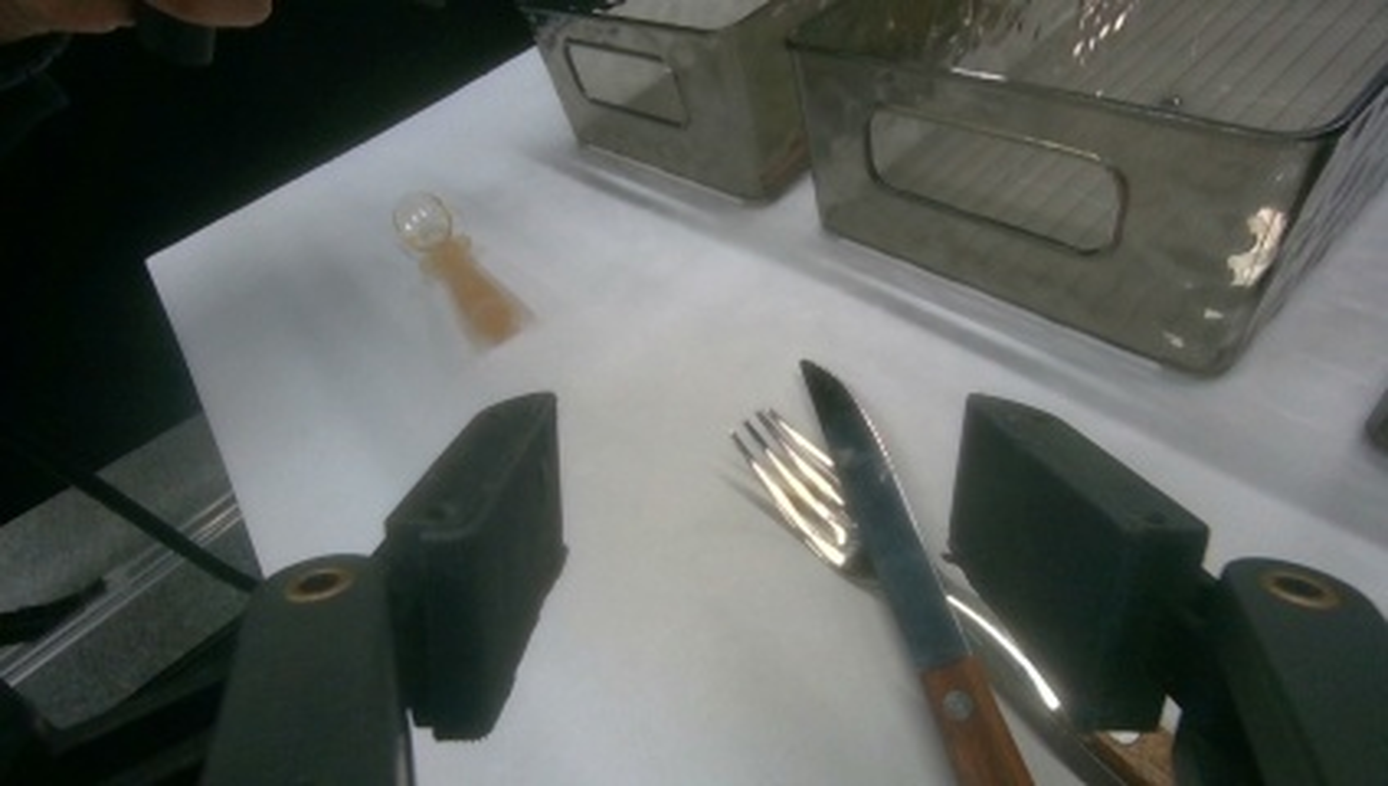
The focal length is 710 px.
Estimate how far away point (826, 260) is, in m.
0.275
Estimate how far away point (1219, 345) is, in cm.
18.9
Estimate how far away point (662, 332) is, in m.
0.272
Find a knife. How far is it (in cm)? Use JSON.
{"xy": [977, 731], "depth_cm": 14.6}
